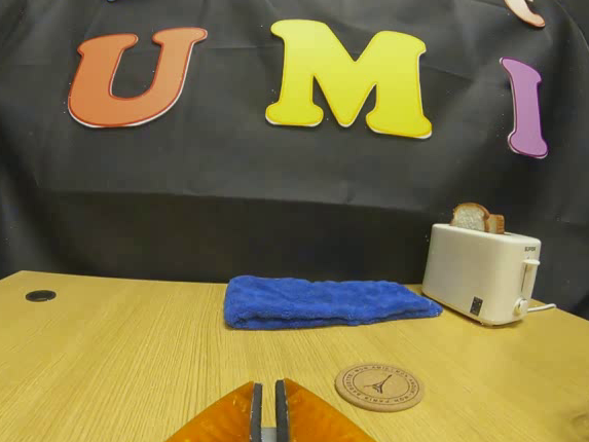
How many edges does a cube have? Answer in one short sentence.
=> A cube has twelve edges.
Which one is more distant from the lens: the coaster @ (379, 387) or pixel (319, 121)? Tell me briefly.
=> Farther: pixel (319, 121)
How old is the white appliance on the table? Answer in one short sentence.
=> The photo doesn't show how old it is.
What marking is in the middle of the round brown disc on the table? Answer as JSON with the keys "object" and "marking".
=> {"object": "round brown disc", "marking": "a tower"}
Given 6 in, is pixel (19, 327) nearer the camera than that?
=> no
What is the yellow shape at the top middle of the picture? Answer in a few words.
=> A letter M
